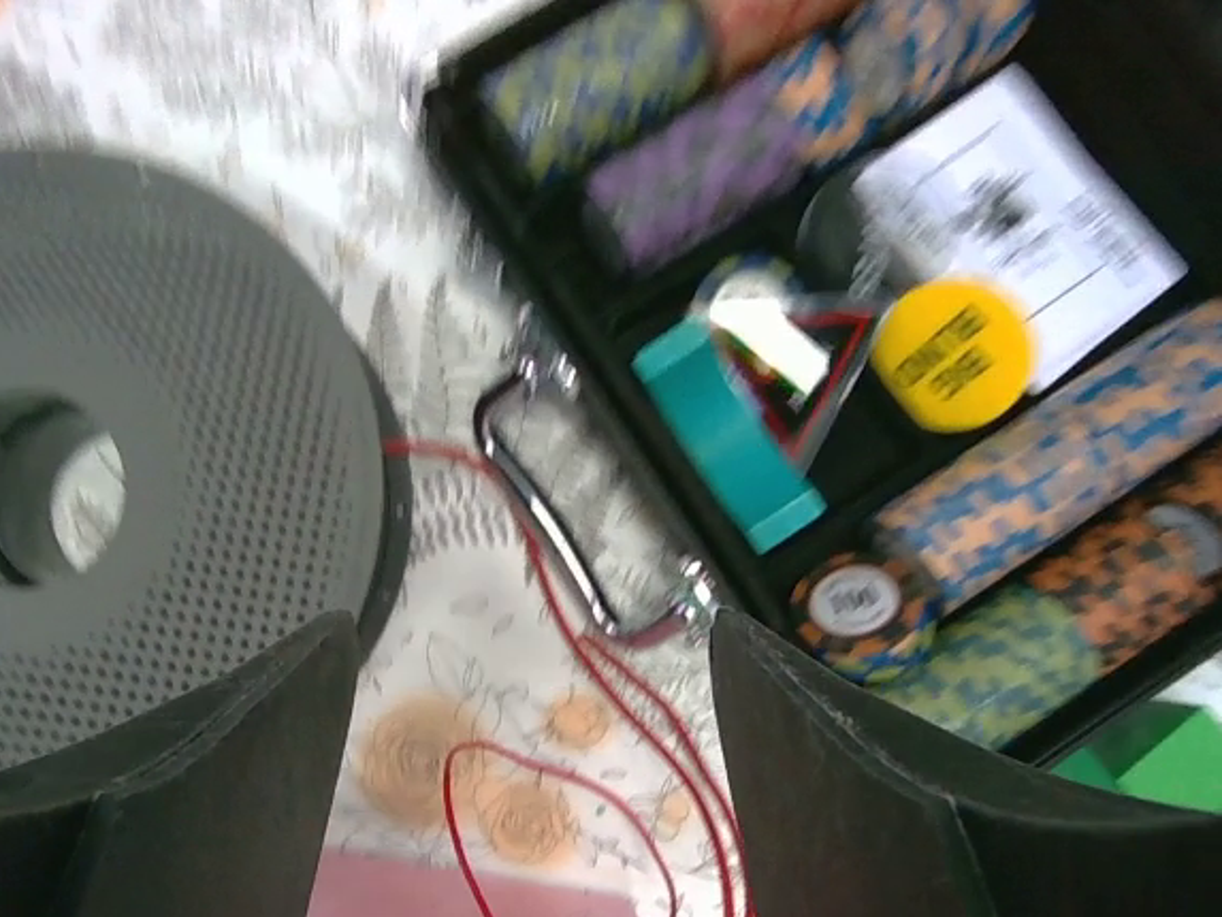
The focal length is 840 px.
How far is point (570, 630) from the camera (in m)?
0.295
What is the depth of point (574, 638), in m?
0.294
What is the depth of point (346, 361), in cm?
23.4
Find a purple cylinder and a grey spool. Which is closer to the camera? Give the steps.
Purple cylinder: pixel (664, 192), depth ~ 26.1 cm
Grey spool: pixel (54, 299), depth ~ 23.4 cm
Depths: 23.4 < 26.1
Closer: grey spool
